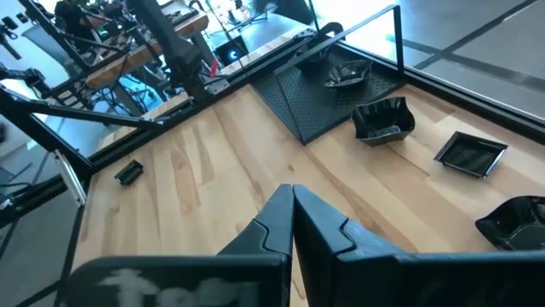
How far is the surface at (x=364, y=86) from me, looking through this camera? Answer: Looks like 561 millimetres.
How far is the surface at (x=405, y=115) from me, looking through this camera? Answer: Looks like 429 millimetres.
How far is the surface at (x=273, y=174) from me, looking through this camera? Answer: Looks like 490 millimetres.
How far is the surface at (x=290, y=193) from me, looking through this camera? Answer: Looks like 97 millimetres.
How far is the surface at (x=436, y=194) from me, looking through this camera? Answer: Looks like 356 millimetres.
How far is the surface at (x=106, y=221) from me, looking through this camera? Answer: Looks like 575 millimetres.
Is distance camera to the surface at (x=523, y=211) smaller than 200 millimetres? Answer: no
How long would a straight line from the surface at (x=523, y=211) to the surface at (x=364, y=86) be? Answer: Approximately 345 millimetres.
